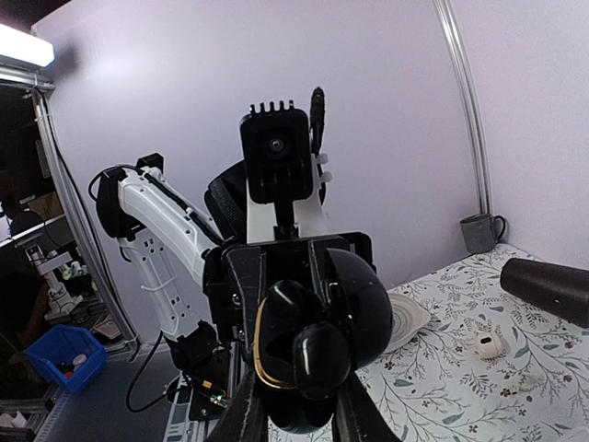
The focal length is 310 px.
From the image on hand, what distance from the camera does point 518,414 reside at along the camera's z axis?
0.295m

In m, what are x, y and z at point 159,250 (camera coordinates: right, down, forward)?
(-0.211, 0.049, 0.456)

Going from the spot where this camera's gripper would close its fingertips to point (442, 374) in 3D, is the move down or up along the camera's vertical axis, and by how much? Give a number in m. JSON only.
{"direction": "down", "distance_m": 0.197}

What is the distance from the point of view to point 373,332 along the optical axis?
3.05 inches

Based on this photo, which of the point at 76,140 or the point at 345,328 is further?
the point at 76,140

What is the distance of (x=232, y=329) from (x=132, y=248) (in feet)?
1.028

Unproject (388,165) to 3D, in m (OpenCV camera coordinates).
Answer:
(0.221, -0.128, 0.716)

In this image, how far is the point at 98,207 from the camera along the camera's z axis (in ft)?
1.298

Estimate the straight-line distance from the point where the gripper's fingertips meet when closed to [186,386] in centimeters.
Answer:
58.9

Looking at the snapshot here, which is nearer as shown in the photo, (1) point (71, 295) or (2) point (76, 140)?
(2) point (76, 140)

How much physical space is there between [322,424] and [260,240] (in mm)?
136

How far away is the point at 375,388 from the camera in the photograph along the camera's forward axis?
0.449m

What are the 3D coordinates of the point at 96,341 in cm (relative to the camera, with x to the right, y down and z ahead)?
(-51.5, 31.4, 65.6)

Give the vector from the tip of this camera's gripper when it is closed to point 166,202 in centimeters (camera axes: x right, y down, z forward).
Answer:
(-15.9, -7.3, 26.8)

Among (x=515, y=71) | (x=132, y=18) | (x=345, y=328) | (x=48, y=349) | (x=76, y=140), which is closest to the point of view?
(x=345, y=328)

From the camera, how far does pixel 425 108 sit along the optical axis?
2.271ft

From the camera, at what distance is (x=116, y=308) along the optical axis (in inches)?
27.50

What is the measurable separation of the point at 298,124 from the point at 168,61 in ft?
1.978

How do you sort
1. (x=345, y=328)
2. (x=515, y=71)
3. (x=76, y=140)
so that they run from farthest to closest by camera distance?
(x=76, y=140)
(x=515, y=71)
(x=345, y=328)

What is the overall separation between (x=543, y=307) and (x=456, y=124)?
0.492 metres

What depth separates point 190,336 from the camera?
47.9 cm

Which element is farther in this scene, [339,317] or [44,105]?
[44,105]

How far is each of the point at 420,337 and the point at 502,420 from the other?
23.7cm

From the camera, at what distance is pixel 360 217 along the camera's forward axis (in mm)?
739

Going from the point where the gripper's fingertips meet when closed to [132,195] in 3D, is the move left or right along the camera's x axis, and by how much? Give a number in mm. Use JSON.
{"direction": "left", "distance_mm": 206}

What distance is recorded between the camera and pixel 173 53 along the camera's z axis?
0.592 m

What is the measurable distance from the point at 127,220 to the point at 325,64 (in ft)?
1.700
